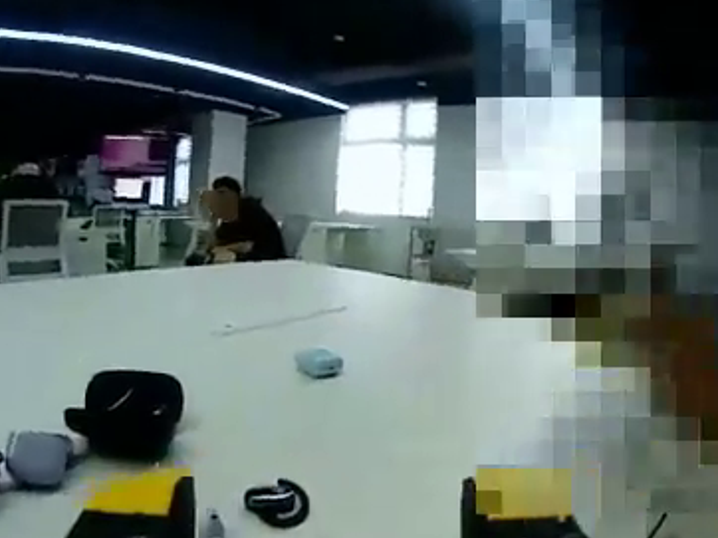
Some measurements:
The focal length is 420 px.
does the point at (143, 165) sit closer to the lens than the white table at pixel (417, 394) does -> no
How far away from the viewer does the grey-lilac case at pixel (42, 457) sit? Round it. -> 21 centimetres
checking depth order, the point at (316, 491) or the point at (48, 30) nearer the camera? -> the point at (316, 491)
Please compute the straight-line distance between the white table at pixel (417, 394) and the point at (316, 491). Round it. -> 20 centimetres
